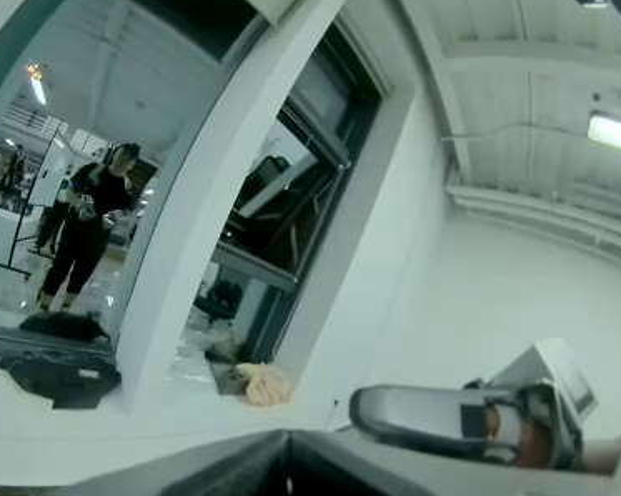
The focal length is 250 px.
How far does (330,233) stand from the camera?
1.433 metres

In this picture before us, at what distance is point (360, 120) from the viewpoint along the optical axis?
164.5cm

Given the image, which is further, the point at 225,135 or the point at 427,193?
the point at 427,193

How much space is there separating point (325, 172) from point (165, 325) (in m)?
1.257

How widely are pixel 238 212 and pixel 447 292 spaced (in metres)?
1.979

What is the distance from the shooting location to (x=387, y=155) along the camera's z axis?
4.682 feet

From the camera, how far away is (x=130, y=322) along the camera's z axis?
2.394 feet

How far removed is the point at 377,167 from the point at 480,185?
162.8cm

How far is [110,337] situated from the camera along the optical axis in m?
0.853

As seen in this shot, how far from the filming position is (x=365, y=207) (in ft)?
4.498

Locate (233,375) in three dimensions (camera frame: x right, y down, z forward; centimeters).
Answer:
(-36.1, 60.2, 104.5)

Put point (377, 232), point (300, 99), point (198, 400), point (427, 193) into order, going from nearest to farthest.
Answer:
point (198, 400) < point (300, 99) < point (377, 232) < point (427, 193)

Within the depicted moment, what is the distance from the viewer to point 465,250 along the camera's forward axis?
7.612ft

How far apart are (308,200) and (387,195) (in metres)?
0.452

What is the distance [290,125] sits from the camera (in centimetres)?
123.3

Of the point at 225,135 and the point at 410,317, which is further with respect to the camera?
the point at 410,317

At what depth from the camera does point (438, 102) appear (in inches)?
68.35

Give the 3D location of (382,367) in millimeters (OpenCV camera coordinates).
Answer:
(670, 1036, 2052)

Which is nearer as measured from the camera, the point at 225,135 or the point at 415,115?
the point at 225,135

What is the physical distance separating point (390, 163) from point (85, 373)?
1.641 metres

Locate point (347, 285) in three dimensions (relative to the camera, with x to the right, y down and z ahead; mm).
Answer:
(194, 191, 1302)

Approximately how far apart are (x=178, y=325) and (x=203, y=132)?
2.340 feet

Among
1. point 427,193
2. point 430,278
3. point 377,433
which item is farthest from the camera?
point 430,278
